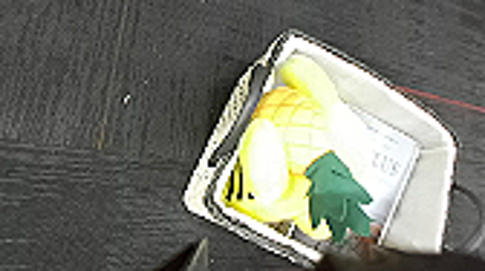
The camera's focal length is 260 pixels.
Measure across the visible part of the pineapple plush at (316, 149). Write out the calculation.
Actual span ≈ 18.4 cm
Opposite edges: (294, 221), (334, 92)
Apparent span = √((334 - 294)² + (221 - 92)²) = 135 px
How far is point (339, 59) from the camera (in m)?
0.39
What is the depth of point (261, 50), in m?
0.55
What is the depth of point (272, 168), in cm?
26.0
